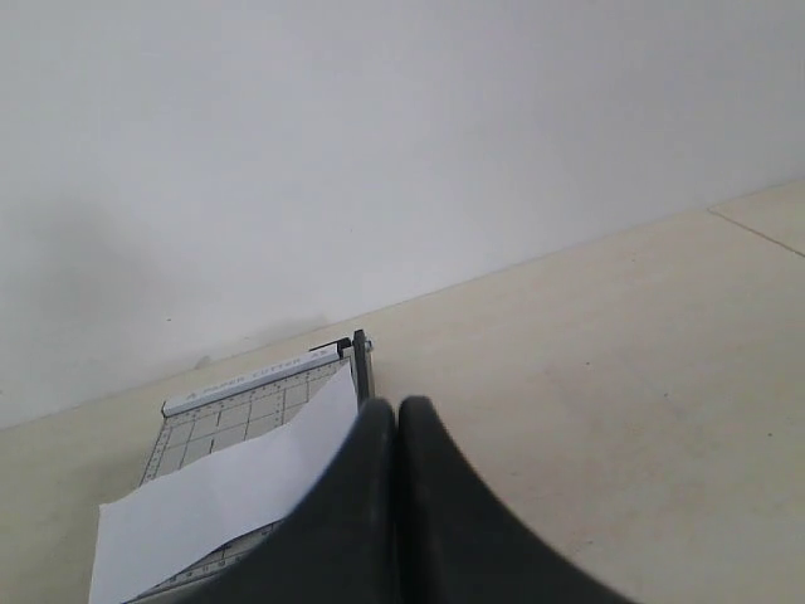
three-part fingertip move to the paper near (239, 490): Left: 10.4 centimeters / down: 21.1 centimeters / forward: 25.1 centimeters
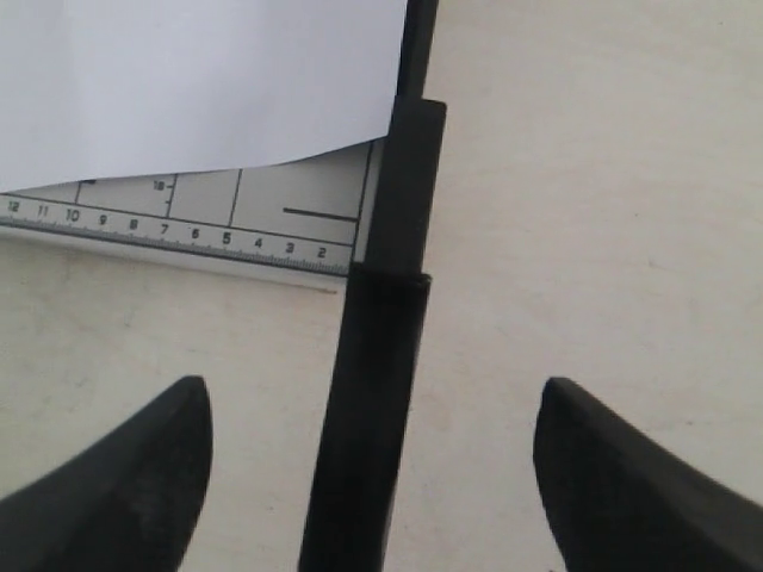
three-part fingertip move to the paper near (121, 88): Left: 8.1 centimeters / up: 5.9 centimeters / forward: 9.6 centimeters
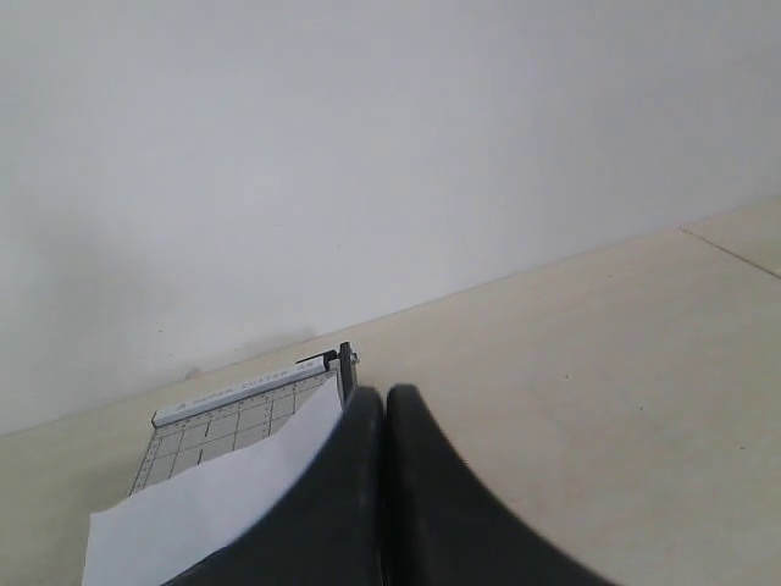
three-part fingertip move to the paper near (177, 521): Left: 14.0 centimeters / down: 23.6 centimeters / forward: 23.5 centimeters
